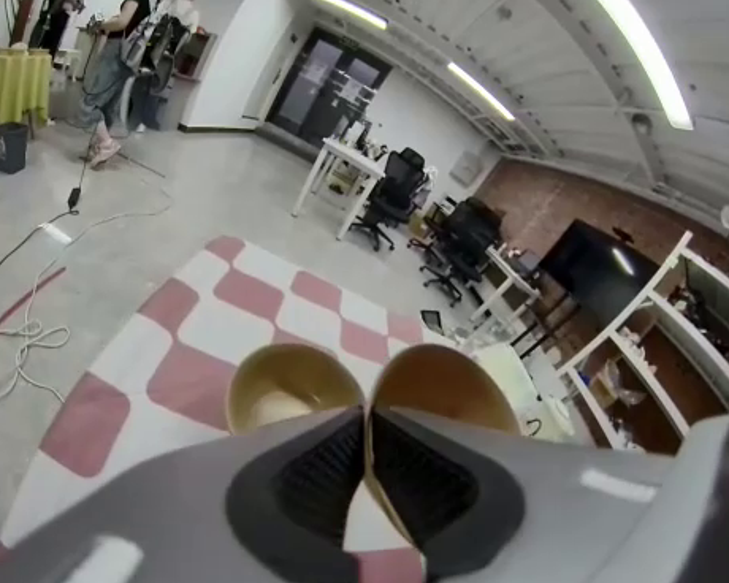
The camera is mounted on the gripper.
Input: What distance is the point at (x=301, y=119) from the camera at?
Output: 4.39 m
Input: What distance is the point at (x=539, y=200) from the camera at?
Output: 3.23 m
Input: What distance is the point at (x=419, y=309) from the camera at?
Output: 2.18 m
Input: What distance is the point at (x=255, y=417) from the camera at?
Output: 0.18 m
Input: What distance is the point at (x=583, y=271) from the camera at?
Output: 1.84 m
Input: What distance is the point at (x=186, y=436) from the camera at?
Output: 0.14 m
